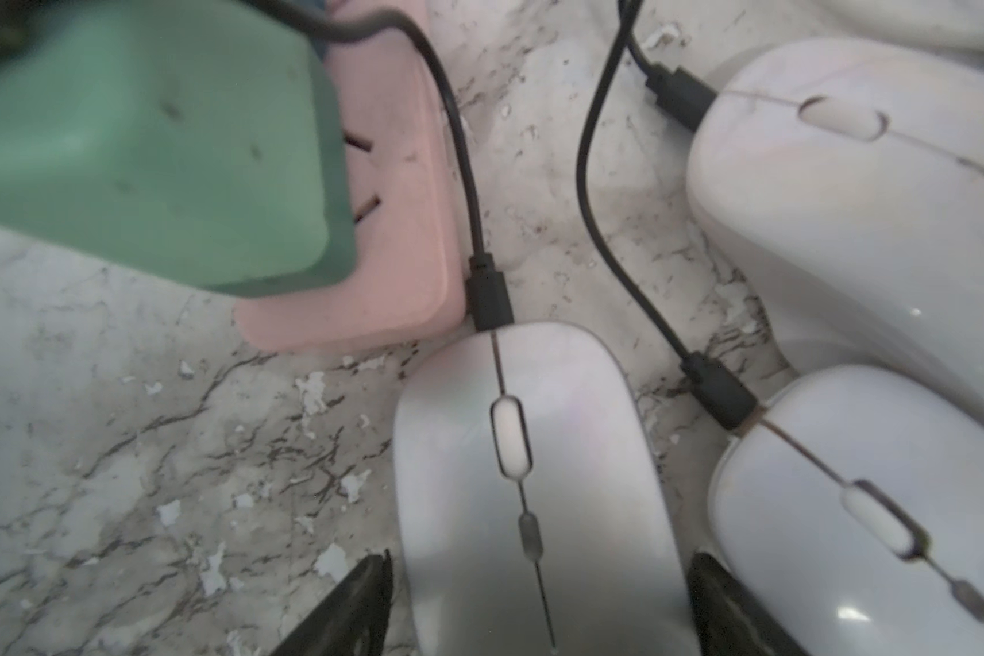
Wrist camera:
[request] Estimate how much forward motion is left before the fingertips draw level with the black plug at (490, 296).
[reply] roughly 3.0 cm
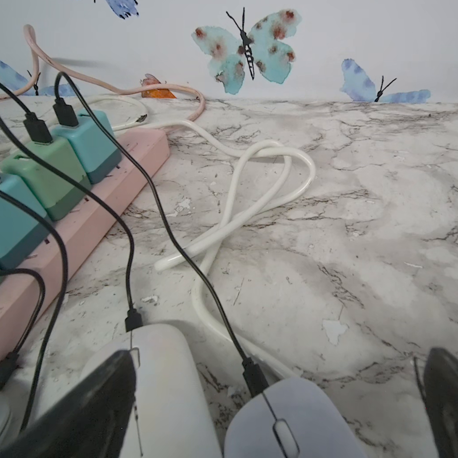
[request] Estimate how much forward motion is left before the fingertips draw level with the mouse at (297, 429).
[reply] roughly 1.1 cm
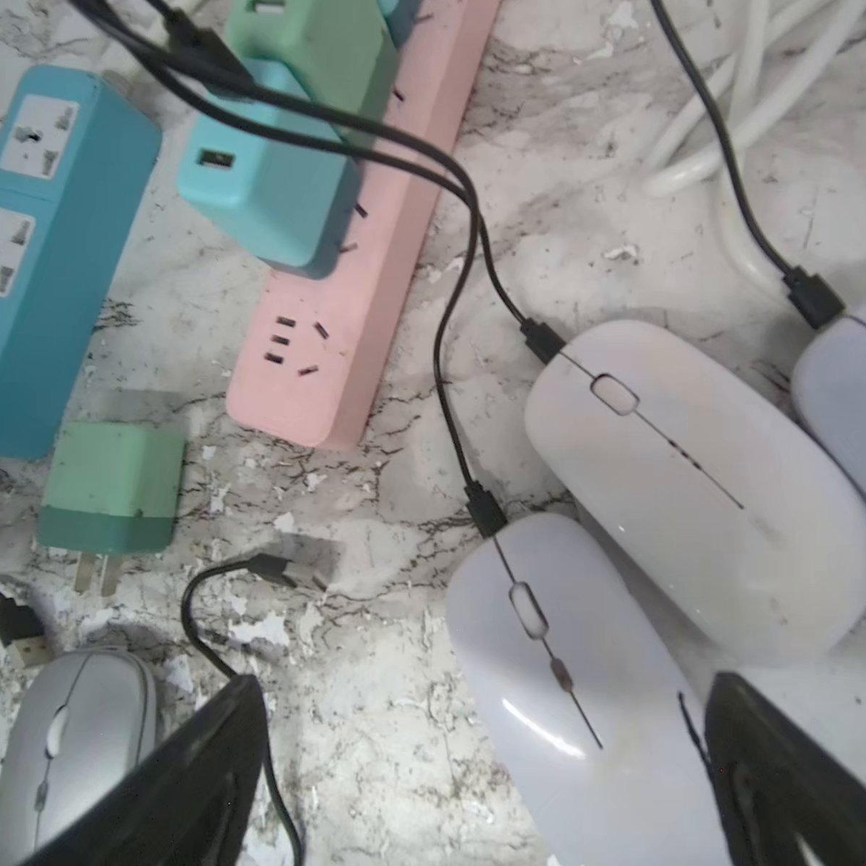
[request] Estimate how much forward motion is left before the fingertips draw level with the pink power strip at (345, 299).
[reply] roughly 10.3 cm
